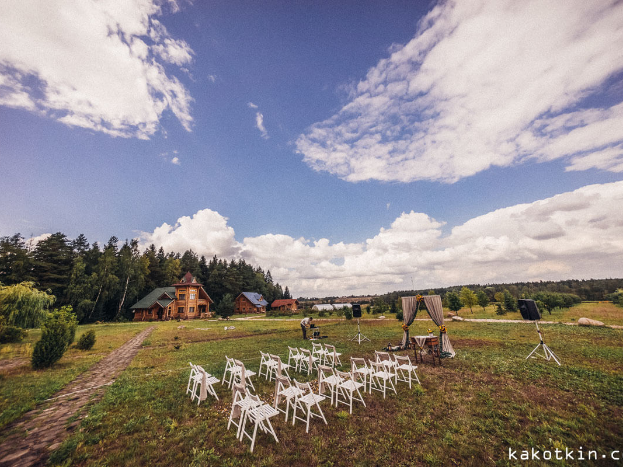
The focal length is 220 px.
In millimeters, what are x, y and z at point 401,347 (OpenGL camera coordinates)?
(5226, -6852, -13608)

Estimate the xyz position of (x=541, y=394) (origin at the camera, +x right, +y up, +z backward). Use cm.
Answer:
(710, -505, -739)

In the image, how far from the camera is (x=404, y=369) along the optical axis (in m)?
9.30

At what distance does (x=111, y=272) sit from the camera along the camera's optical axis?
35.2 m

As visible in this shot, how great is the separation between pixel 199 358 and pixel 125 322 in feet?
110

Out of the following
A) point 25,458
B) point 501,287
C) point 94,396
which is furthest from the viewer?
point 501,287

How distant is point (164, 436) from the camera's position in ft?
16.4

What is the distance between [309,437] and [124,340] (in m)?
20.4

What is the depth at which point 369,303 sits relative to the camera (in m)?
49.0

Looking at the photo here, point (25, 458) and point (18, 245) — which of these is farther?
point (18, 245)

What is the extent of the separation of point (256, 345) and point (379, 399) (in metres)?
10.1

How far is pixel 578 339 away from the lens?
49.9 feet

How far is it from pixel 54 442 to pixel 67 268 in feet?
141

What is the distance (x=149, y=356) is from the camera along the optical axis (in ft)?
40.2

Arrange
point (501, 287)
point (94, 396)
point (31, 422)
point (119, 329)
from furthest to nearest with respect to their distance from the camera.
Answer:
point (501, 287) > point (119, 329) > point (94, 396) > point (31, 422)

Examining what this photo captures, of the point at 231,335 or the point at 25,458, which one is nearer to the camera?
the point at 25,458

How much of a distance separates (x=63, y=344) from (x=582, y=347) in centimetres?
2663

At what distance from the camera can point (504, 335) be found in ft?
56.4

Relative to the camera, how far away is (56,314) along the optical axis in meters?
9.92

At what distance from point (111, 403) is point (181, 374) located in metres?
2.76

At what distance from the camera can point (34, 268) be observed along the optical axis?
2991cm

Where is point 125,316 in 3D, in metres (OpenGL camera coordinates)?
(-33.64, -15.12, -38.49)

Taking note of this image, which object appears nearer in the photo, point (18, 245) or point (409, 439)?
point (409, 439)
